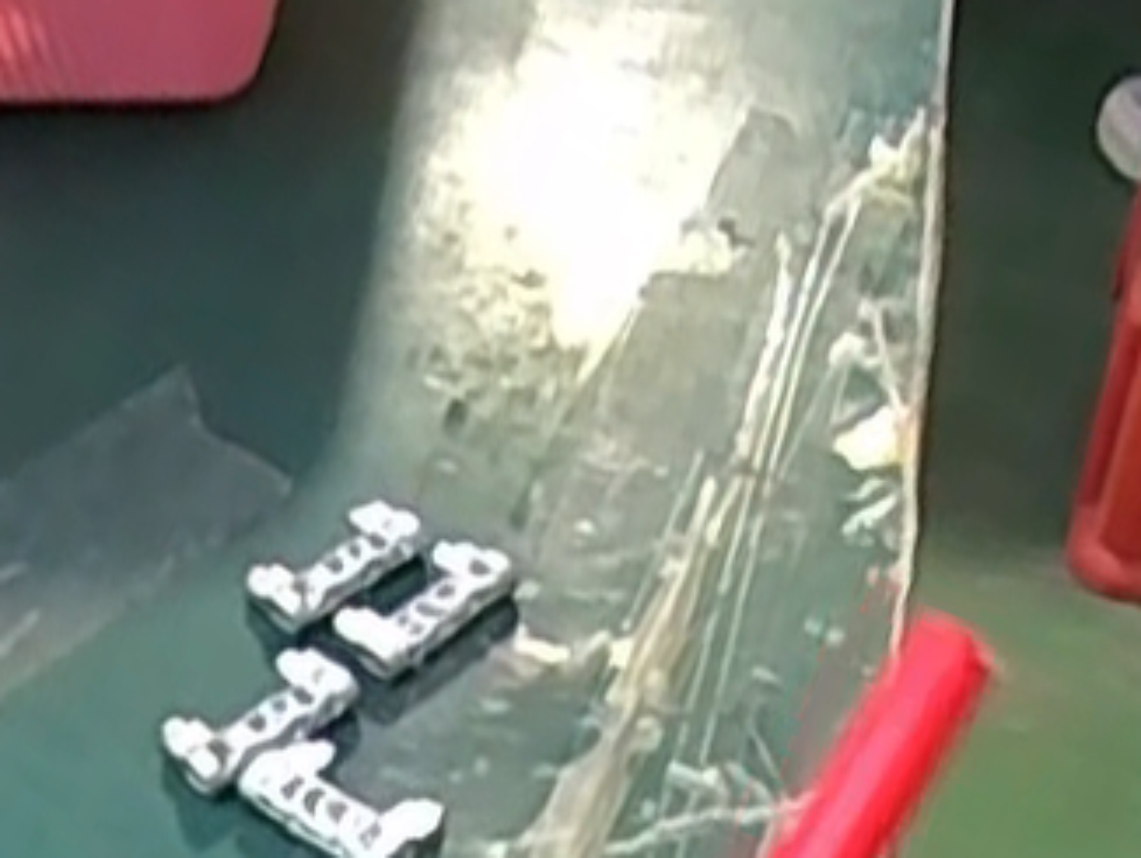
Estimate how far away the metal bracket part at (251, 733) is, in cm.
36.1
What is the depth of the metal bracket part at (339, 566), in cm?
38.8
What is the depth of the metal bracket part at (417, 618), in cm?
38.0
